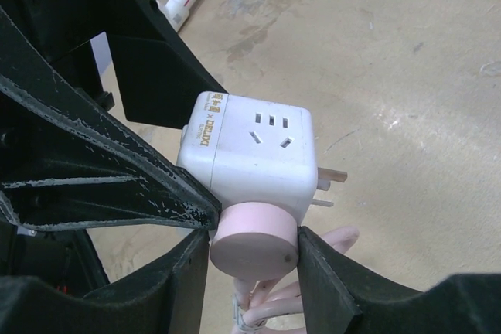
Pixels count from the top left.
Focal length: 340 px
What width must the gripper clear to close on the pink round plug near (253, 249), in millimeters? The pink round plug near (253, 249): about 33 millimetres.
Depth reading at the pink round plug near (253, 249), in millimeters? Depth: 130 millimetres.
